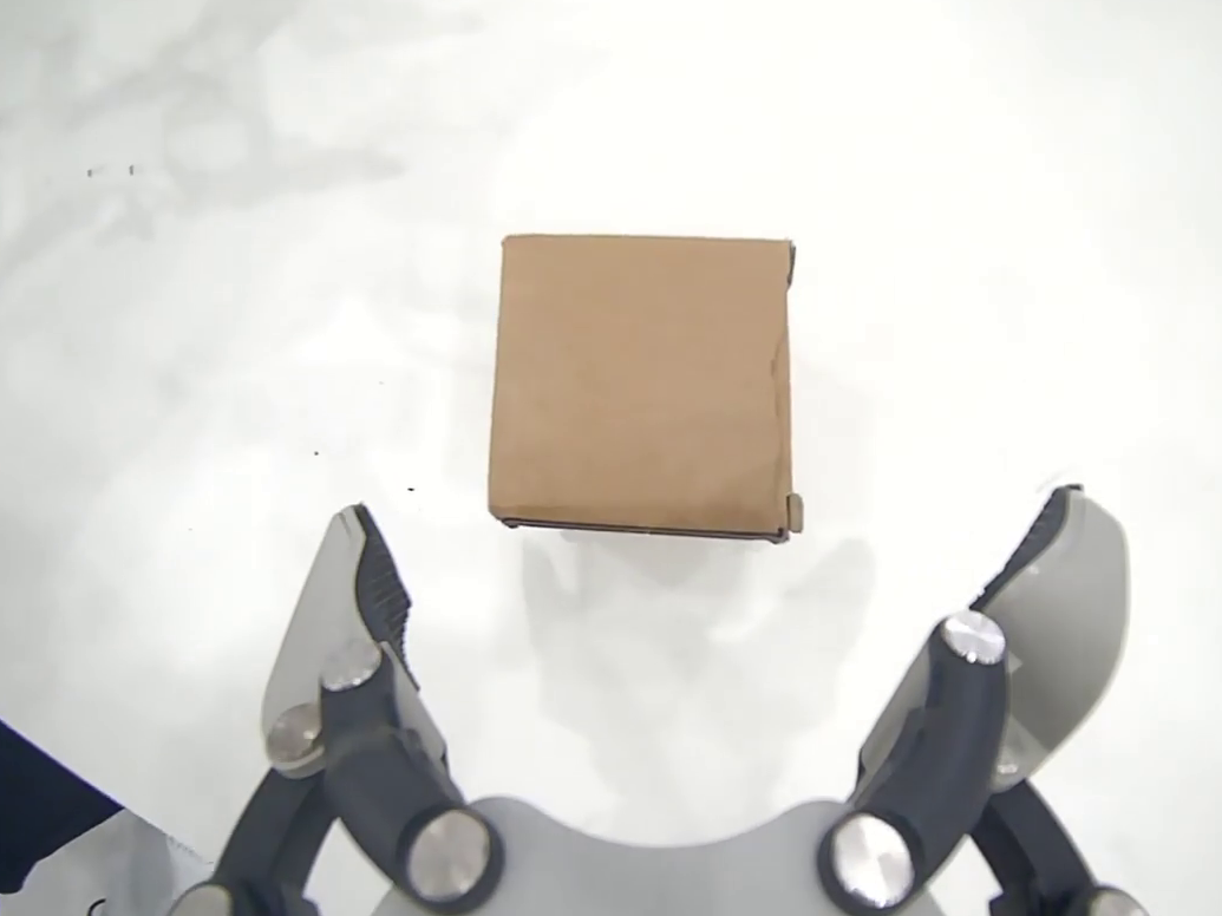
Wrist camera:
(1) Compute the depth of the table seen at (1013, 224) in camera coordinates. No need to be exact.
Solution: 24 cm.
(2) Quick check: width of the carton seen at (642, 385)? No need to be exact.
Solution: 8 cm.
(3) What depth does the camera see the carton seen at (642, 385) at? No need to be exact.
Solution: 16 cm.
